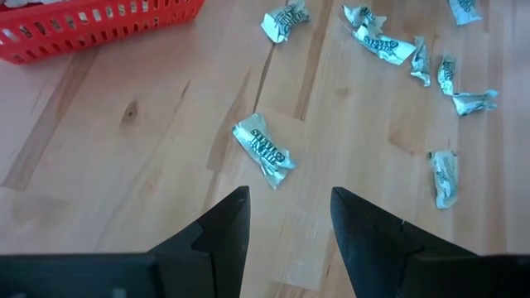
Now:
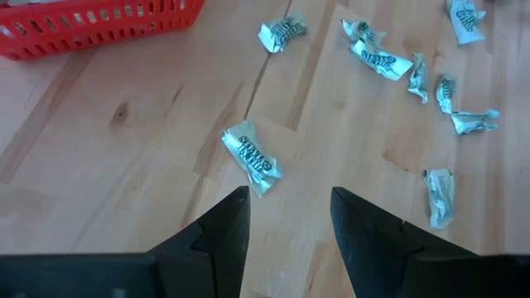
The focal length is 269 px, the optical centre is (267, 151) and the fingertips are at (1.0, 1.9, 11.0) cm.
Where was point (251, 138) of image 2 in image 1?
[262, 131]
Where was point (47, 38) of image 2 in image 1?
[51, 39]
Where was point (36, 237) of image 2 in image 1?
[56, 240]
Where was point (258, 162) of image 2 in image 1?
[272, 154]
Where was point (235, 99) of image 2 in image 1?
[243, 92]
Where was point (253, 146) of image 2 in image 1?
[266, 139]
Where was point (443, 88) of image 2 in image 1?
[444, 70]
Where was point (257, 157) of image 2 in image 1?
[270, 149]
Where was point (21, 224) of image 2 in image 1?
[39, 230]
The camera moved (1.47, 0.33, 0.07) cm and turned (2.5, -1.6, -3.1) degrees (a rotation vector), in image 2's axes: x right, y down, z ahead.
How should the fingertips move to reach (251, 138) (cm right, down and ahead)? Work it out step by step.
Match in image 1: (262, 131)
Lens distortion: small
With the camera's turn undone = (262, 131) rotated by (-2.5, 1.6, 3.1) degrees = (270, 143)
Disparity in x = 270 - 251 = 19 px
Pixels from centre = 270 - 267 = 3 px
Depth = (focal length * move right - pixels from centre * move ahead) / disparity = (269 * 1.47 - 3 * 0.07) / 19 = (395.43 - 0.21) / 19 = 395.22 / 19 = 20.8 cm
Right of the camera = (x - centre x) * depth / focal length = (251 - 267) * 20.8 / 269 = -1.2 cm
Down from the camera = (y - centre y) * depth / focal length = (138 - 151) * 20.8 / 269 = -1.0 cm
From the fingertips = (right, down, depth) - fingertips = (-1.2, -1.0, 20.8) - (1.0, 1.9, 11.0) = (-2.2, -2.9, 9.8) cm
Between the fingers? no
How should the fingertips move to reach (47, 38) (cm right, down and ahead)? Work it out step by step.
Match in image 1: (51, 39)
Lens distortion: small
With the camera's turn undone = (51, 39) rotated by (-2.5, 1.6, 3.1) degrees = (72, 44)
Disparity in x = 72 - 47 = 25 px
Pixels from centre = 72 - 267 = -195 px
Depth = (focal length * move right - pixels from centre * move ahead) / disparity = (269 * 1.47 - (-195) * 0.07) / 25 = (395.43 - (-13.65)) / 25 = 409.08 / 25 = 16.4 cm
Right of the camera: about -13.6 cm
Down from the camera: about -7.0 cm
From the fingertips = (right, down, depth) - fingertips = (-13.6, -7.0, 16.4) - (1.0, 1.9, 11.0) = (-14.6, -8.9, 5.4) cm
Between the fingers? no
